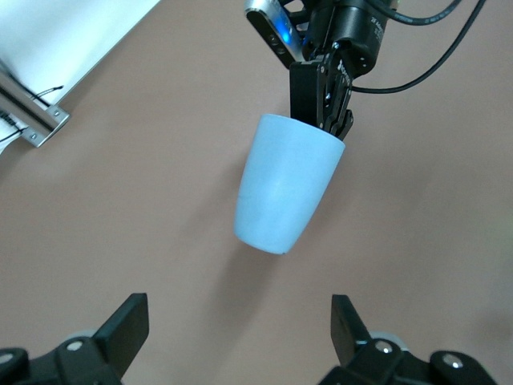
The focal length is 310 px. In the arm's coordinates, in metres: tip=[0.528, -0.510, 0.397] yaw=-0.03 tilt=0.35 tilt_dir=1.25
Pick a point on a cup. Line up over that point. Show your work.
Cup: pixel (294, 156)
Spot straight below the gripper: (231, 287)
Error right in the image ~ 0.053 m
Error up in the image ~ 0.124 m
Image right, in the arm's axes = (cos(yaw), sin(yaw)) = (cos(-0.03), sin(-0.03)) = (1.000, -0.030)
Image up, in the arm's axes = (-sin(yaw), cos(yaw)) = (0.030, 1.000)
Move = error right * image right + error up * image up = 0.053 * (1.000, -0.030) + 0.124 * (0.030, 1.000) = (0.057, 0.122) m
Goal = tip + move = (0.528, -0.510) + (0.057, 0.122) = (0.585, -0.388) m
Length of the move = sqrt(0.057**2 + 0.122**2) = 0.135 m
Already lined up (within 0.02 m)? 0.135 >= 0.02, so no
